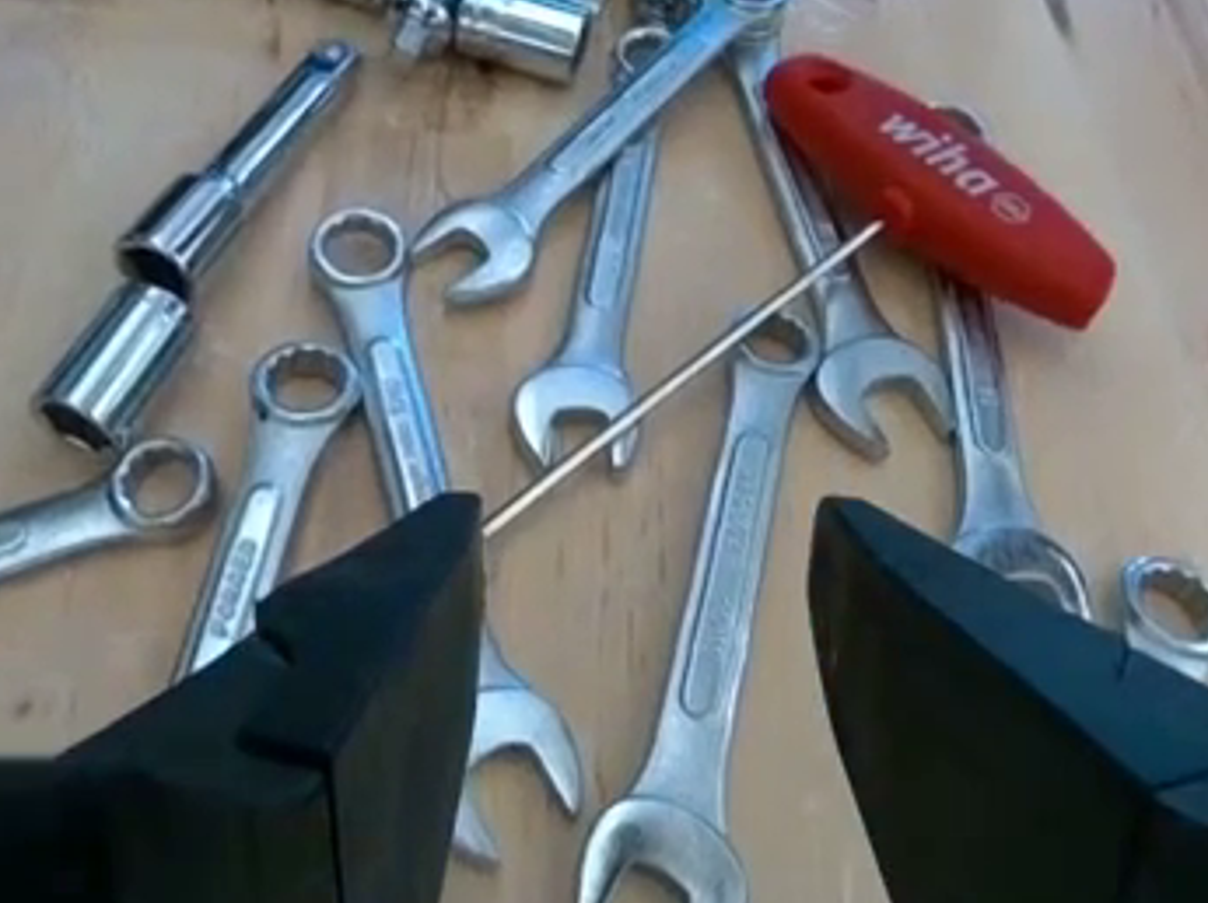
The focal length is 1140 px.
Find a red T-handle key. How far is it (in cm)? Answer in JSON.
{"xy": [964, 208], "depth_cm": 20.9}
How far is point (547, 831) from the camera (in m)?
0.16
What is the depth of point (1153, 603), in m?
0.19
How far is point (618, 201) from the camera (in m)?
0.22
